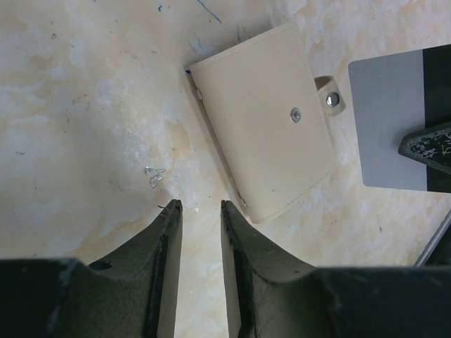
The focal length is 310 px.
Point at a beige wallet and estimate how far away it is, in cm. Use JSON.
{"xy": [261, 91], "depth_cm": 17.5}
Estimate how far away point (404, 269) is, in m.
0.033
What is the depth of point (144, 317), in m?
0.060
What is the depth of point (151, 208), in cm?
16.7
